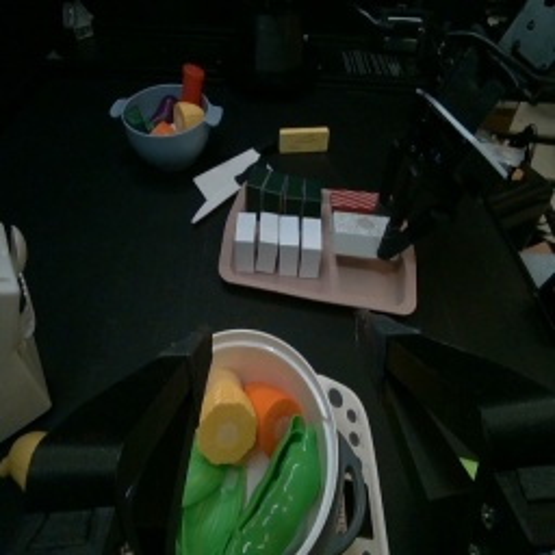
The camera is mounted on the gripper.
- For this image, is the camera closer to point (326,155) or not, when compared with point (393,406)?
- no
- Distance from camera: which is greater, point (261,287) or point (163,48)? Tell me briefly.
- Of point (261,287) and point (163,48), the more remote from the camera is point (163,48).
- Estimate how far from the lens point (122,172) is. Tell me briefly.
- The distance between the lens and point (122,172) is 52.4 centimeters.
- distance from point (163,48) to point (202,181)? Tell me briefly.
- Going straight from point (163,48) to point (202,181) covers 38.9 centimeters.
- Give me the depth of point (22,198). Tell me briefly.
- The distance between the lens and point (22,198) is 48.3 centimeters.
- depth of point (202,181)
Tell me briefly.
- Relative to the camera, point (202,181) sits at a depth of 51.0 centimeters.
